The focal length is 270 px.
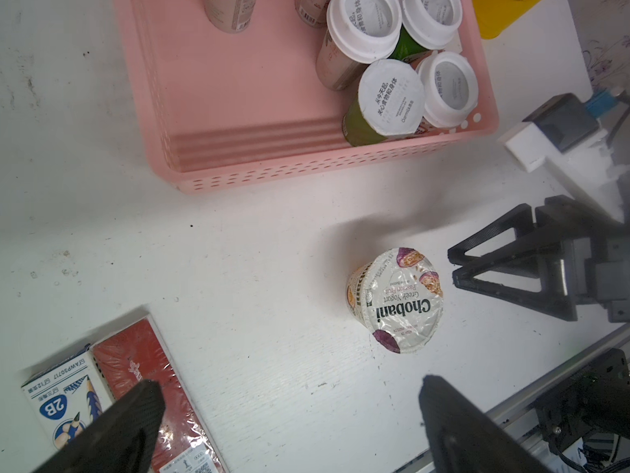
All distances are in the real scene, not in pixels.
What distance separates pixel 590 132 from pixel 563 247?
3.05 inches

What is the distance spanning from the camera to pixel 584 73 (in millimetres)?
518

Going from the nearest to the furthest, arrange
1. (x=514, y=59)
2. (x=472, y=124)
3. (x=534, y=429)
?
(x=472, y=124)
(x=534, y=429)
(x=514, y=59)

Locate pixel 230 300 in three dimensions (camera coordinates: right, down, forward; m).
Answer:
(-0.085, 0.059, 0.265)

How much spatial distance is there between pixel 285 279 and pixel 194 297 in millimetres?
92

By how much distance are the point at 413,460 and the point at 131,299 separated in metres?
0.349

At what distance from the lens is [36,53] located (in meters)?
0.221

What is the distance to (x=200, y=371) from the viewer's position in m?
0.250

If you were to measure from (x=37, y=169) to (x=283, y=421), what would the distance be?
0.313 metres

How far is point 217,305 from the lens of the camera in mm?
261

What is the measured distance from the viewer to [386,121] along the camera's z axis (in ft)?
0.885

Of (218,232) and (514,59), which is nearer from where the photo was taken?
(218,232)

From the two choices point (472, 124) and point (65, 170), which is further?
point (472, 124)

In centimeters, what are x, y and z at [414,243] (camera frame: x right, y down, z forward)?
(12.1, 0.8, 35.3)

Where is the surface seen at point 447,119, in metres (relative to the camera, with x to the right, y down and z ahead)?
(0.132, -0.111, 0.288)

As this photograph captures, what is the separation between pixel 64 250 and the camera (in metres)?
0.218

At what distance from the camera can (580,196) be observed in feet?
0.723

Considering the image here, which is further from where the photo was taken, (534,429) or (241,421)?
(534,429)

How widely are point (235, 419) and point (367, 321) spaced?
0.508ft

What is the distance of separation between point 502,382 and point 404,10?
1.441ft

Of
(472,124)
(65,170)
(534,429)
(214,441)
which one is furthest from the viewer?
(534,429)

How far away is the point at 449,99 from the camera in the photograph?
0.972 feet

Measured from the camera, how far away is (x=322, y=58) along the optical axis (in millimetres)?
296
